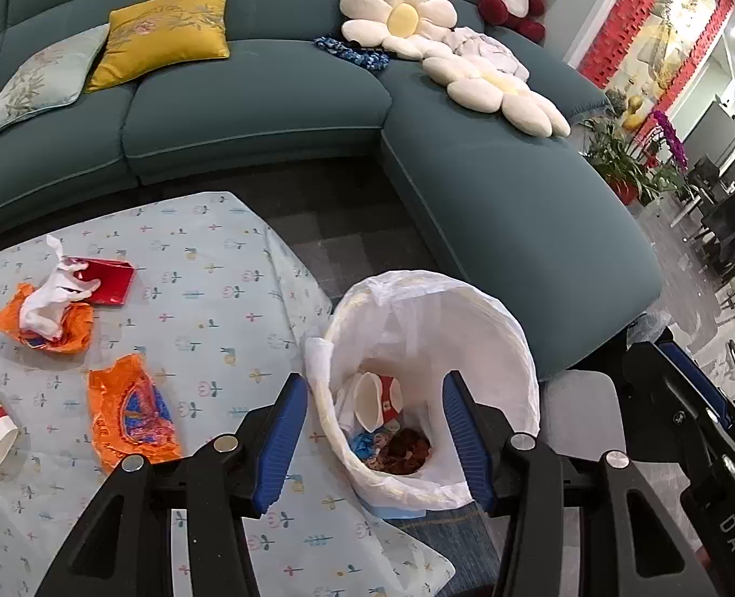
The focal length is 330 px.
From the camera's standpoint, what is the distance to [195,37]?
0.591m

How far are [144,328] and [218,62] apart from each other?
2.500 feet

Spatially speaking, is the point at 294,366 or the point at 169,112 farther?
the point at 169,112

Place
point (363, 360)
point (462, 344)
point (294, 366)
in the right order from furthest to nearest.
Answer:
point (363, 360), point (462, 344), point (294, 366)

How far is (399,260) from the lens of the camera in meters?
0.997

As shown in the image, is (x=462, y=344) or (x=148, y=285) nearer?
(x=148, y=285)

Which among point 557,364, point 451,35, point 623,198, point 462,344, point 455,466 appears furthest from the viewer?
point 623,198

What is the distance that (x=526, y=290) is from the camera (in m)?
0.544

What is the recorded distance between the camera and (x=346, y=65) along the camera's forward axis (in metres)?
0.791

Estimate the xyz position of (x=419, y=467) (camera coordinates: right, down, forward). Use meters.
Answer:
(0.075, 0.247, 0.439)

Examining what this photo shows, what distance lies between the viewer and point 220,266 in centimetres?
35.1

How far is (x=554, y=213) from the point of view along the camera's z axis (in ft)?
2.065

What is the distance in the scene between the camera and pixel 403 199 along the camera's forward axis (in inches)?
32.41

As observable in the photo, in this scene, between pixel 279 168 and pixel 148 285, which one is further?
pixel 279 168

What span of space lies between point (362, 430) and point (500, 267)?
14.54 inches

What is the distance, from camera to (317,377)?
286 millimetres

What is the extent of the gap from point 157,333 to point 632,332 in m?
1.115

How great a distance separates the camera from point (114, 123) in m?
0.532

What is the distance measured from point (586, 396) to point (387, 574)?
0.577 metres

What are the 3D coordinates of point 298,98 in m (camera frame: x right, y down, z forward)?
(-0.168, -0.482, 0.693)

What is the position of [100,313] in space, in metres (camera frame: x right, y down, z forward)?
(-0.296, 0.019, 0.282)

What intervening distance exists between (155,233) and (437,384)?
1.478 ft

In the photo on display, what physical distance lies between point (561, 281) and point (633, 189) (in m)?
1.325
